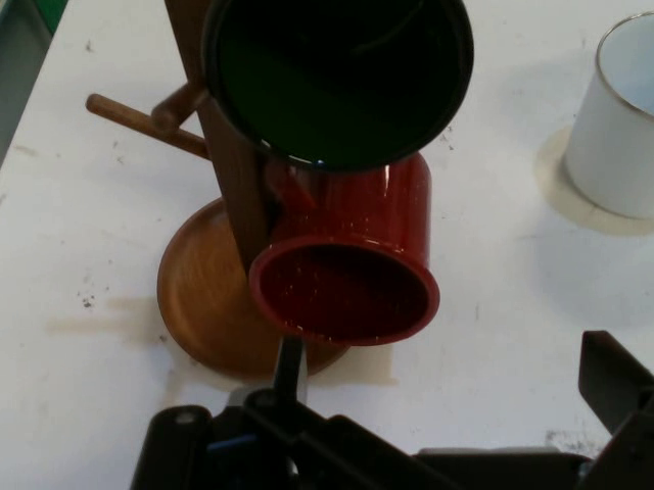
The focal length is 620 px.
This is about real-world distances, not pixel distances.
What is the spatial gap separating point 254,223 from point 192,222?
0.352 feet

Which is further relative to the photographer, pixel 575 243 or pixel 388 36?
pixel 575 243

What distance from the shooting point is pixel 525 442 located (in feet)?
1.174

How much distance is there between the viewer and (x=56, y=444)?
1.221 feet

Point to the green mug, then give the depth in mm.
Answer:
[337, 76], 264 mm

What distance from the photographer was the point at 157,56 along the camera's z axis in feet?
1.844

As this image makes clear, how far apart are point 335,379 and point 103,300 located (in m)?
0.169

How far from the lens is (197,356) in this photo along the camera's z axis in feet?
1.234

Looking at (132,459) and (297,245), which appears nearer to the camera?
(297,245)

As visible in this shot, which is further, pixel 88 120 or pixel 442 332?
pixel 88 120

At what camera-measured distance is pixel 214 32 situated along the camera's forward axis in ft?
0.656

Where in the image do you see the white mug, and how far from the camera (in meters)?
[617,133], 0.389 meters

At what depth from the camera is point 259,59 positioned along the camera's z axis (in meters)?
0.246

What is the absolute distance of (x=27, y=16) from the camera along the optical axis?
2.791 feet

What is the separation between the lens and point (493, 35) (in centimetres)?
55.5

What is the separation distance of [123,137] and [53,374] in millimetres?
204

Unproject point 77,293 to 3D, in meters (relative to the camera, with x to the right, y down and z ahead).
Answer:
(-0.172, 0.034, 0.429)

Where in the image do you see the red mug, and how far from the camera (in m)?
(353, 261), 0.382 m

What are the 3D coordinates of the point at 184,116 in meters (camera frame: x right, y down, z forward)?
(-0.047, -0.042, 0.205)

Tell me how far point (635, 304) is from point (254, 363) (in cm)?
24.6
